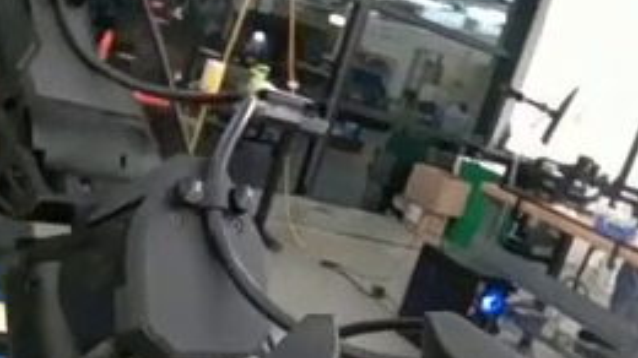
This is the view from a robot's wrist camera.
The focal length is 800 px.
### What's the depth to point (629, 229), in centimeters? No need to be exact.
355 centimeters

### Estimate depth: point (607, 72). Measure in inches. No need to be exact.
174 inches

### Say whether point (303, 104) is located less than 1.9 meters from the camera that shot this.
no

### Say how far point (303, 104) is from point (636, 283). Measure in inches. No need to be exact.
78 inches

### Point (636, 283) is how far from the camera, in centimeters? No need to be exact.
338 centimeters

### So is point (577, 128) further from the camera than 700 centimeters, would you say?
no

